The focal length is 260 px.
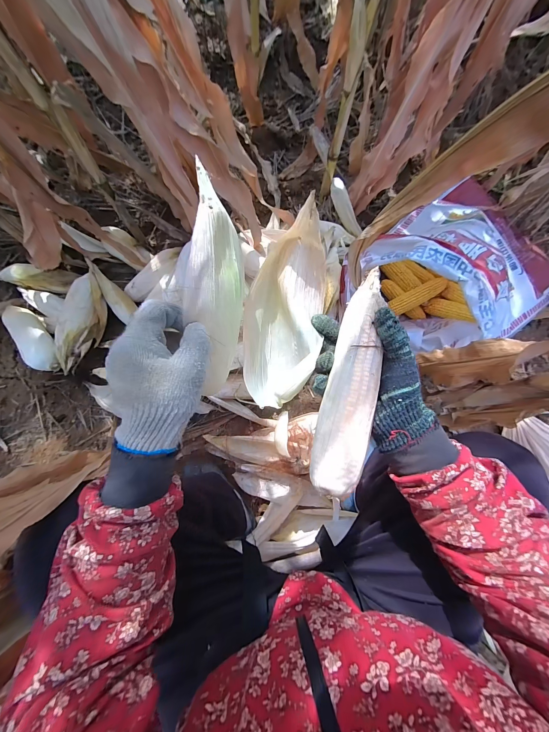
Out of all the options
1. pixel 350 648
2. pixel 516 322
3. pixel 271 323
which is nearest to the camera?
pixel 350 648

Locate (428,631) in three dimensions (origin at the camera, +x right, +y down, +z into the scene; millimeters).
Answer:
(152, 262, 258)

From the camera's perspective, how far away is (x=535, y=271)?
935 millimetres

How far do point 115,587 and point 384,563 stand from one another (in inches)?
13.37

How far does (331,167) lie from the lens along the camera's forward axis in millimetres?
760

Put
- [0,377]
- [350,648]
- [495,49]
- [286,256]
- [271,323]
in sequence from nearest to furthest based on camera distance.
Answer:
[350,648], [286,256], [271,323], [495,49], [0,377]

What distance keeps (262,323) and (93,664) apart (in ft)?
1.14

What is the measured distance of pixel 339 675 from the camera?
210mm

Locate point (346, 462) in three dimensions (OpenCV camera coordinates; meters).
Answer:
(0.069, 0.093, 0.251)

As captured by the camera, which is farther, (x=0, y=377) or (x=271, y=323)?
(x=0, y=377)

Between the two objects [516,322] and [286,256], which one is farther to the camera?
[516,322]

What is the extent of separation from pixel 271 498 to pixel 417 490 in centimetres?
44.3

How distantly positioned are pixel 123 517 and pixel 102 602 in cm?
7.2

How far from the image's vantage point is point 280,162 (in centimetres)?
102.4

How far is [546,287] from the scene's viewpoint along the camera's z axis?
0.91m

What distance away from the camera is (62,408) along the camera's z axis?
73.4 centimetres

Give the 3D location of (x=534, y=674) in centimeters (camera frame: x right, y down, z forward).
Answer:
(19.8, 23.5, 19.9)

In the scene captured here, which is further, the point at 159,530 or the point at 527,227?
the point at 527,227

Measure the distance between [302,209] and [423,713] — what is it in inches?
16.43

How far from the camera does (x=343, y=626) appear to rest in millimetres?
250

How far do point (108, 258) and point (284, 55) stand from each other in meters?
1.03

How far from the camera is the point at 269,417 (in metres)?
0.73

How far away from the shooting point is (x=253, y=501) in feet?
2.05
